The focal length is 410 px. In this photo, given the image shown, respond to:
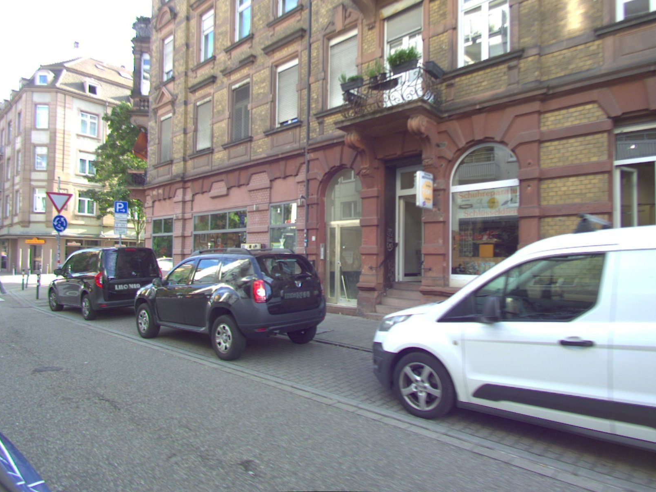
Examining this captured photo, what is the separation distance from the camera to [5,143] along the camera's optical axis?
133 ft

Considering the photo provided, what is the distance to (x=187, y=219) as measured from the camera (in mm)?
16199

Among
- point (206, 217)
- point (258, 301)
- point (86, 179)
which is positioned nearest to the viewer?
point (258, 301)

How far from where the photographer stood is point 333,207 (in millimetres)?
11889

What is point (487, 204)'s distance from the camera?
9073 millimetres

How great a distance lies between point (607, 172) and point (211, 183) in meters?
12.2

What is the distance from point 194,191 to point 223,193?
2047 millimetres

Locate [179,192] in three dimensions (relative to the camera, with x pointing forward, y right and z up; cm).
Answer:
(1652, -600, 211)

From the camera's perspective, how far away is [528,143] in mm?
7738

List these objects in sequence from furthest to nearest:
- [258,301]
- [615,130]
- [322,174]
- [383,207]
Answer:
[322,174]
[383,207]
[615,130]
[258,301]

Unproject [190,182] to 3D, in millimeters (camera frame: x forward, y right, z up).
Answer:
(16184, -5475, 2447)

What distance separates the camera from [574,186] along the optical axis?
726 cm

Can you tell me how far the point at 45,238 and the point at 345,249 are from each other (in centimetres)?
3252

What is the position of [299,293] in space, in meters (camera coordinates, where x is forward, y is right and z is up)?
(6.30, -0.44, -0.71)

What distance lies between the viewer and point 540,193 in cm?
760

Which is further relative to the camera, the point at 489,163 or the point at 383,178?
the point at 489,163

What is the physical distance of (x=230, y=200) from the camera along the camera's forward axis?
14.5 metres

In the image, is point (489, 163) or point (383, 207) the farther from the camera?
point (489, 163)

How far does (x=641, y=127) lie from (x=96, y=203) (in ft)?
110

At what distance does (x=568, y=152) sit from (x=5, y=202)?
160ft

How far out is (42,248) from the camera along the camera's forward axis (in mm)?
34554

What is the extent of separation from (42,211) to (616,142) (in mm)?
40826

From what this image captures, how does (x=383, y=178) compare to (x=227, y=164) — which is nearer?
(x=383, y=178)
